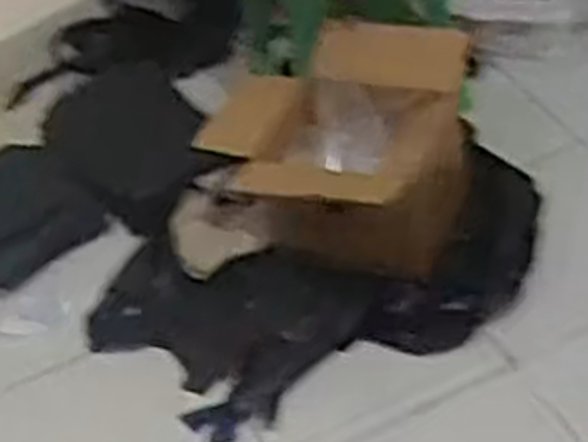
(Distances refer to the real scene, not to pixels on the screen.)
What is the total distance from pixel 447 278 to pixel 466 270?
3.8 cm

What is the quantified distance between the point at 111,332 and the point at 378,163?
54.0cm

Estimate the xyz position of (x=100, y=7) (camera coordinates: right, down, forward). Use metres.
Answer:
(-0.398, -0.440, 2.453)

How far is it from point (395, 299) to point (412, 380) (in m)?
0.138

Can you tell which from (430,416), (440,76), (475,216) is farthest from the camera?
(440,76)

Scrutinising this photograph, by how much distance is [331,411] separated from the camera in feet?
5.804

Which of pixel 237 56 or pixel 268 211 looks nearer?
pixel 268 211

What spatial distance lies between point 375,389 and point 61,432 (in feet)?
1.612

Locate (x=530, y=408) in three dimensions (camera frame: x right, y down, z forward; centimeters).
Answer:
(35.7, 28.2, 172.5)

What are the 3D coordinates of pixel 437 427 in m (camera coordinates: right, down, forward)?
(0.216, 0.311, 1.727)

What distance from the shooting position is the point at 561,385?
5.728 ft

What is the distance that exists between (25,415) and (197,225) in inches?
17.84

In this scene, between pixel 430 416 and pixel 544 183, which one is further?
pixel 544 183

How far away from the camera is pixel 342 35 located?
2057mm

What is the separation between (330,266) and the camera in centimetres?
199.8

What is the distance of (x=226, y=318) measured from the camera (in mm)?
1920

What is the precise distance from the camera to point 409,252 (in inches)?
78.50

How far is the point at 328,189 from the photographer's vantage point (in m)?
1.816

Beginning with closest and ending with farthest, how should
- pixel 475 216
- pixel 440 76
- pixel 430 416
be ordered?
pixel 430 416 < pixel 475 216 < pixel 440 76

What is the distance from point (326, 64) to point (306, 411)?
649 mm

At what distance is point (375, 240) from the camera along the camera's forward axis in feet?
6.517

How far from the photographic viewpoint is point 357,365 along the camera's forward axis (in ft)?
5.939
